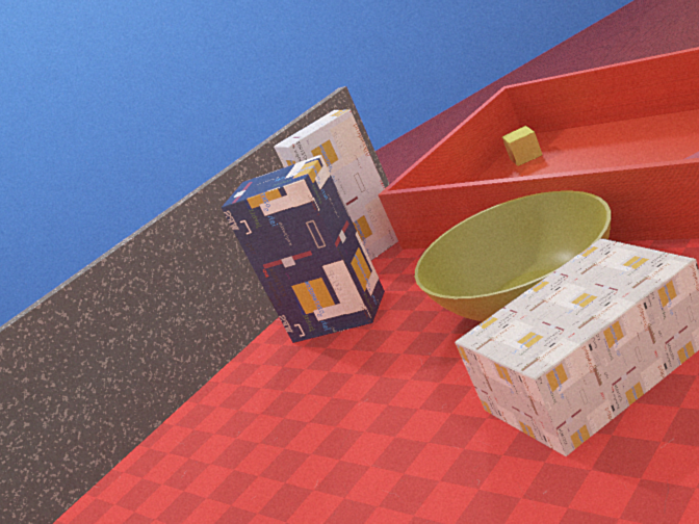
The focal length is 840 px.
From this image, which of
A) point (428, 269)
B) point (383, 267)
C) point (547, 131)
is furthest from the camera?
point (547, 131)

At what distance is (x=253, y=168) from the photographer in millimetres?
1320

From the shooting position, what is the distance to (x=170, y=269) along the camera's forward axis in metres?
1.208

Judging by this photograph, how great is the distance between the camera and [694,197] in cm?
72.8

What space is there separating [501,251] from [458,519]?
1.115ft

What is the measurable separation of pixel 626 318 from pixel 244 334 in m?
0.810

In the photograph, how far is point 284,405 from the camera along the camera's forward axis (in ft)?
2.606

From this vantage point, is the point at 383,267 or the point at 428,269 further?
the point at 383,267

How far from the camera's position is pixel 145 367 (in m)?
1.176

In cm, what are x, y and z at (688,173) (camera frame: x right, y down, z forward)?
(28.9, -7.6, 71.9)

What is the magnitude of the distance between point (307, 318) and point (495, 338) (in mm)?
311

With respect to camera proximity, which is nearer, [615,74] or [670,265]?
[670,265]

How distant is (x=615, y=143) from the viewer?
1.006 meters

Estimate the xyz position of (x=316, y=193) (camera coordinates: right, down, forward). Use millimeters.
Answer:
(-32, -67, 822)

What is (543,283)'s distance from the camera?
653 millimetres

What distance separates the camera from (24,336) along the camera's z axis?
1.055 metres

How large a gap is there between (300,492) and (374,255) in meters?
0.405

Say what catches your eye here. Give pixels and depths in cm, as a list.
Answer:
- cube (522,146): 106.4 cm
- box (588,341): 56.4 cm
- bowl (509,250): 83.7 cm
